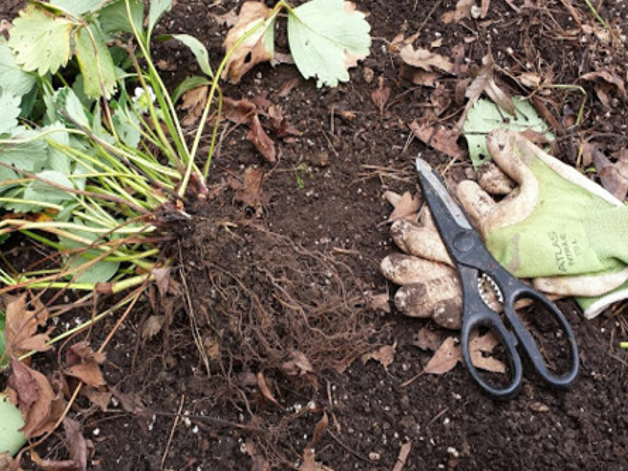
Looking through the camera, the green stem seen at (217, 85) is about 822 millimeters away.
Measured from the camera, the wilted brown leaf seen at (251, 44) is 826 millimeters away.
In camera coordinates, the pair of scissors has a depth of 719 millimeters.
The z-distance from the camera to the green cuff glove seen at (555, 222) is 746 millimeters.
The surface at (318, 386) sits 728 millimeters from the camera.
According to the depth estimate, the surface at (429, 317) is 737 millimeters from the camera.
